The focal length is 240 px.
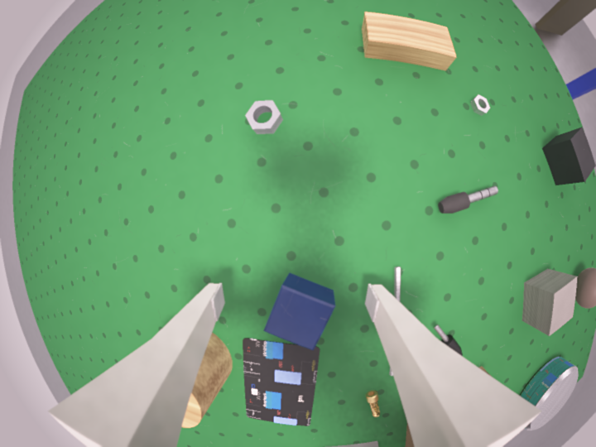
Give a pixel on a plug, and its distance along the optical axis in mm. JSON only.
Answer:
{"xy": [448, 340], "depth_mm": 130}

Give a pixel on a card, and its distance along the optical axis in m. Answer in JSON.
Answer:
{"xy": [279, 381], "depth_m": 0.150}

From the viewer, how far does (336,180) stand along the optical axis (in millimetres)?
142

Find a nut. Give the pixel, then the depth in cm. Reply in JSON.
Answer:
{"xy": [260, 110], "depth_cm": 14.1}

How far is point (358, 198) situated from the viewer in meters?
0.14

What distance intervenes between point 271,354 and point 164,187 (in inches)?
5.57

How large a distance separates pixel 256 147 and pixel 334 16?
0.13 metres

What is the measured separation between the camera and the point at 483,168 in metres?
0.13

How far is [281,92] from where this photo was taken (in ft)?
0.47

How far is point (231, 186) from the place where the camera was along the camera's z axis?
14.9 centimetres

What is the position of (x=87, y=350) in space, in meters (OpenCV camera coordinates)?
(-0.249, 0.150, 0.176)

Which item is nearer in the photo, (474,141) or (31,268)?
(474,141)

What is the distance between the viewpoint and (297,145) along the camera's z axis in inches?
5.67

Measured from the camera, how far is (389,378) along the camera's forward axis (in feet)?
0.47

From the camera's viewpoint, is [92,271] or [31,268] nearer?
[92,271]

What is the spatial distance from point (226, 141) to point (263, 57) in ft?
0.23

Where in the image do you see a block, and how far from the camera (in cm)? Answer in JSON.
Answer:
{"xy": [300, 311], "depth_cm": 11.7}

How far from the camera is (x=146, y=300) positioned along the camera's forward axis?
16.0 cm

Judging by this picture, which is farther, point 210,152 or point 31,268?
point 31,268

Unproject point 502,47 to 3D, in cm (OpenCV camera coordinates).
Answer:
(19.1, -16.4, 12.0)

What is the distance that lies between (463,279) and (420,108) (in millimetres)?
120

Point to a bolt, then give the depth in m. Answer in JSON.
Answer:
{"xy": [372, 400], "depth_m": 0.134}
